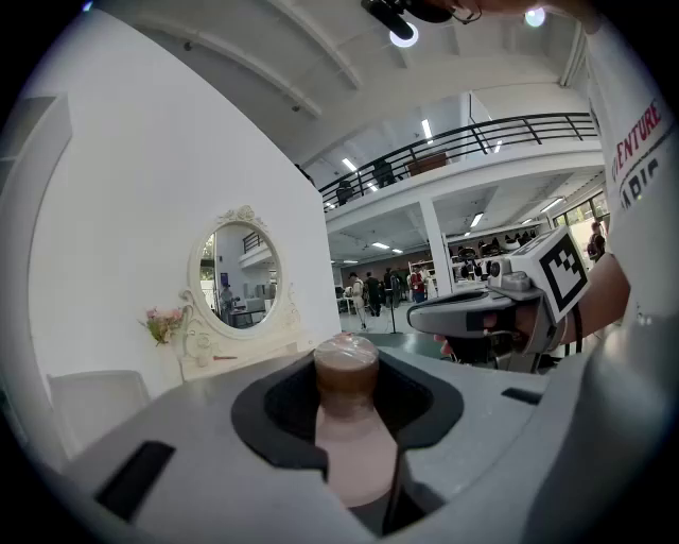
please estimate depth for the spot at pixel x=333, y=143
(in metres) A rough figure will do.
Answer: About 3.42 metres.
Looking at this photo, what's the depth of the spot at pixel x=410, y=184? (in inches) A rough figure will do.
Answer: Looks like 105 inches.
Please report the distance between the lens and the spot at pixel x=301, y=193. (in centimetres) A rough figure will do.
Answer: 129 centimetres from the camera.
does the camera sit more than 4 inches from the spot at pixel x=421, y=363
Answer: No
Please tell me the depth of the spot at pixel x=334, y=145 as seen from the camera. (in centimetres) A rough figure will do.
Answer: Approximately 344 centimetres.
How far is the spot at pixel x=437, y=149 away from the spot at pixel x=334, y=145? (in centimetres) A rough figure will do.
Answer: About 244 centimetres apart.
